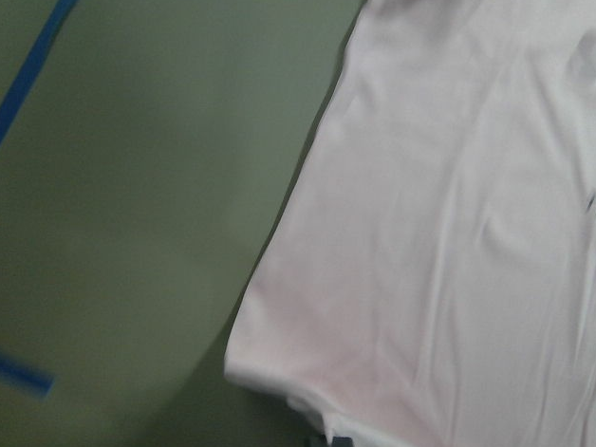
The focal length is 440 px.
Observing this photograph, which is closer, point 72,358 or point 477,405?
point 72,358

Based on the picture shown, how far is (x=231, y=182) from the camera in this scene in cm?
27.9

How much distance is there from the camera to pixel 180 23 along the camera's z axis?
27.3cm

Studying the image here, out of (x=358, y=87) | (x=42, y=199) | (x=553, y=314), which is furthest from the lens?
(x=553, y=314)

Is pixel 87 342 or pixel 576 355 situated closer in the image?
pixel 87 342

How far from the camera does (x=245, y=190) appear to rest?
0.280m

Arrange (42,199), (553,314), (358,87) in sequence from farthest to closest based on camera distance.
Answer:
(553,314)
(358,87)
(42,199)

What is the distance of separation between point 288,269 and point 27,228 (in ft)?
0.519

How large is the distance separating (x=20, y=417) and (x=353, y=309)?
213mm

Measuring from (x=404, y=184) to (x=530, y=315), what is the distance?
0.428 feet

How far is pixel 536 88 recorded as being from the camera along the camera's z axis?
308 millimetres

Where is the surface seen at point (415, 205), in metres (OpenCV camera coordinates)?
(0.079, -0.012, 0.296)

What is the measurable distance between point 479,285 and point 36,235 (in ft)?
0.937

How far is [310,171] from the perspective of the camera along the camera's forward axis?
286mm

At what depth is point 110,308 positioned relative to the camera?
0.269m

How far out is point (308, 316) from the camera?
0.286 metres

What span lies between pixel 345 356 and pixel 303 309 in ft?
0.139

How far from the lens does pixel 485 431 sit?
0.995 feet

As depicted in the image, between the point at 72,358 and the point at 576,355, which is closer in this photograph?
the point at 72,358

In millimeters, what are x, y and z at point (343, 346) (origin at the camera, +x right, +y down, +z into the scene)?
(30, 81, 289)

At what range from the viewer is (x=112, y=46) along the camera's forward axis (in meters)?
0.267

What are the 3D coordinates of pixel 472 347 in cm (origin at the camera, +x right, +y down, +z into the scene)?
(12.0, 8.5, 30.2)

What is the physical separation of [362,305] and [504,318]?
103 mm
